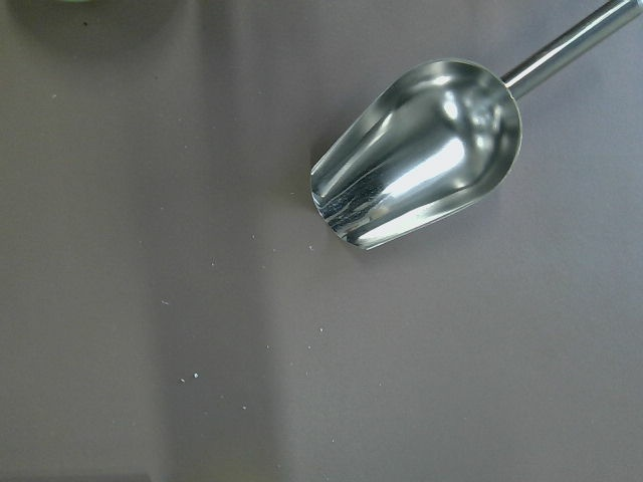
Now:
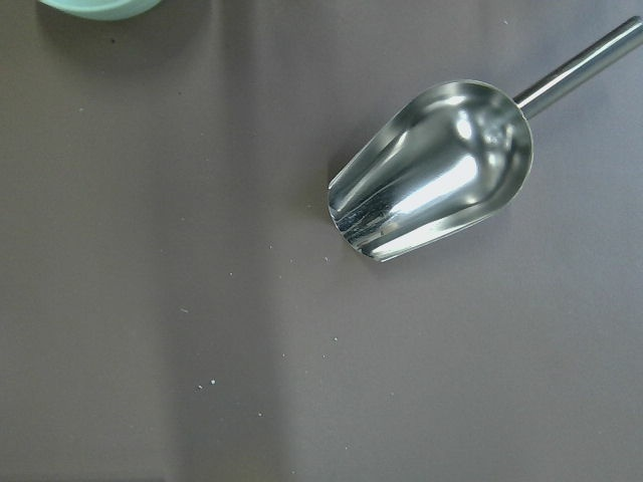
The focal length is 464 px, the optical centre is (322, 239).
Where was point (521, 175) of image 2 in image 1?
[510, 157]
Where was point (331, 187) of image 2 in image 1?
[313, 172]
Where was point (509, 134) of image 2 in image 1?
[497, 115]
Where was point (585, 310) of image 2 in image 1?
[577, 297]
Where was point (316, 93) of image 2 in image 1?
[298, 76]
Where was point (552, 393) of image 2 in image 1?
[544, 381]
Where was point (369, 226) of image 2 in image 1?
[354, 213]
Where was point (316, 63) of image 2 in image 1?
[298, 44]
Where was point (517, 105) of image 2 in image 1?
[505, 85]
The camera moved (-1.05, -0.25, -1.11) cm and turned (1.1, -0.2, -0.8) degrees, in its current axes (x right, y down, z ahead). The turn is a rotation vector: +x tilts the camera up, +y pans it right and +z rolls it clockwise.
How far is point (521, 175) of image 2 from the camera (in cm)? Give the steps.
Match in image 1: (510, 157)
Lens distortion: small
With the camera's turn undone = (510, 157) rotated by (-1.1, 0.2, 0.8) degrees = (512, 169)
Shift in x = 512 − 521 = -9 px, too small to triangulate
Estimated depth ≈ 31.9 cm
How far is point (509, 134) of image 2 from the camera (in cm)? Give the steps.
Match in image 1: (497, 115)
Lens distortion: small
With the camera's turn undone = (497, 115) rotated by (-1.1, 0.2, 0.8) degrees = (500, 127)
Shift in x = 500 − 509 = -9 px, too small to triangulate
Estimated depth ≈ 32.1 cm
